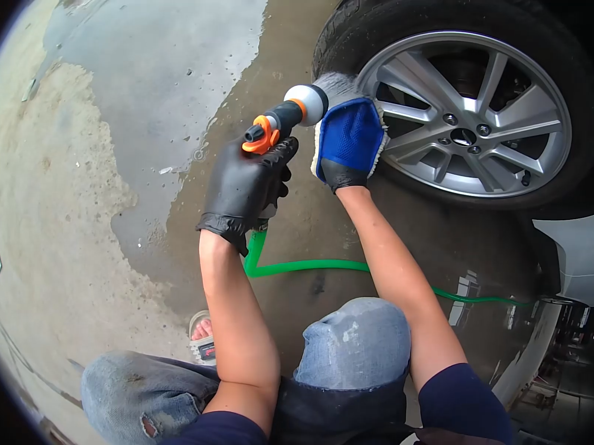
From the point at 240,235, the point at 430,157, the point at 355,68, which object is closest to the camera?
the point at 240,235

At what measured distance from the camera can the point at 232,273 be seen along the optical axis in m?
0.23

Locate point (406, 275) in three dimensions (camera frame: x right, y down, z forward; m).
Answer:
(0.176, 0.089, 0.334)

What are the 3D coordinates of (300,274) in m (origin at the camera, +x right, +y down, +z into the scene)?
(0.008, 0.133, 0.578)

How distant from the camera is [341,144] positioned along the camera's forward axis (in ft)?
1.35

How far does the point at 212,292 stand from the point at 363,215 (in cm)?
28.9

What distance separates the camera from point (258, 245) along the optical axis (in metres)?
0.32

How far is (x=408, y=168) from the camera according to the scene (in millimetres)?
546

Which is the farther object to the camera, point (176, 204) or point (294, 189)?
point (294, 189)

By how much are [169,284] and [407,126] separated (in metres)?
0.74

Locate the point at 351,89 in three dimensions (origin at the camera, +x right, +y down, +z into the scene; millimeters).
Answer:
(95, -235, 348)

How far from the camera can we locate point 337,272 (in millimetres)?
603

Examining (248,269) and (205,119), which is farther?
(205,119)

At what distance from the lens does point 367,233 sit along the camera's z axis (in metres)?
0.40

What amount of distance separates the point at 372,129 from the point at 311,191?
24.1cm

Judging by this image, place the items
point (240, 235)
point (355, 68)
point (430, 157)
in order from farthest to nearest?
1. point (430, 157)
2. point (355, 68)
3. point (240, 235)

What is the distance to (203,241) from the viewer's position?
21.2cm

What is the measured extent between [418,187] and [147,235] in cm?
75.8

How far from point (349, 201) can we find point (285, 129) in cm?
23.2

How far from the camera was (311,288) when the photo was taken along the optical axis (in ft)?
1.93

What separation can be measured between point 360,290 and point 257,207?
504 millimetres

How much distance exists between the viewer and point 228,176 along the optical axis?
0.663ft
